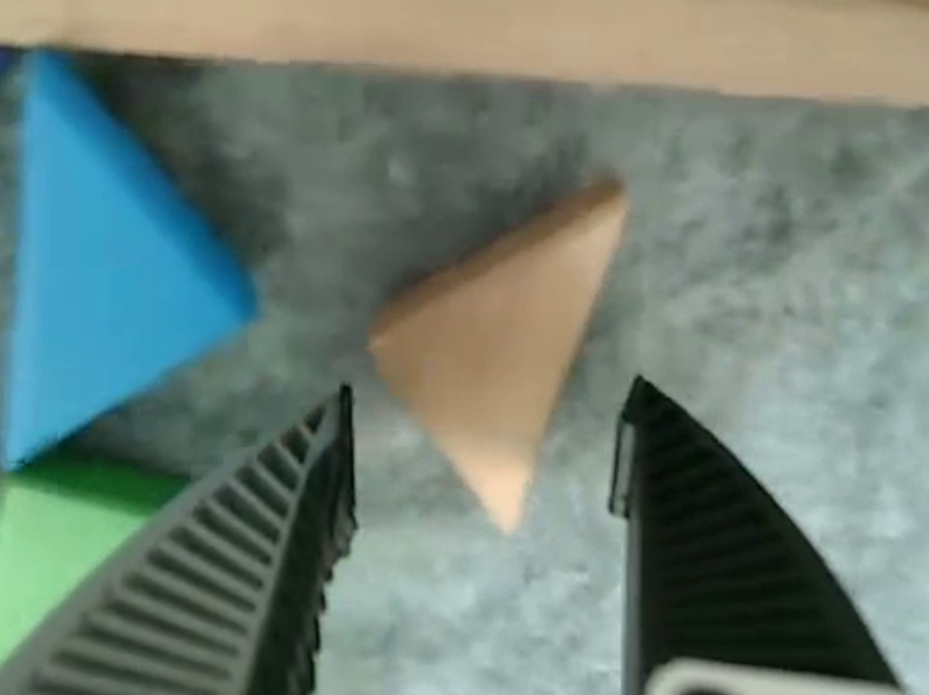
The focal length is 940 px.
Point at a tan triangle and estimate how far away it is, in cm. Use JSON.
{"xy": [501, 336], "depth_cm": 11.0}
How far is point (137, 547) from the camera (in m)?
0.089
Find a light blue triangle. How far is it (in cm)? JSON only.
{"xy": [106, 284], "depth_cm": 9.4}
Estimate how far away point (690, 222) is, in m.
0.112
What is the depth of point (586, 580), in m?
0.135
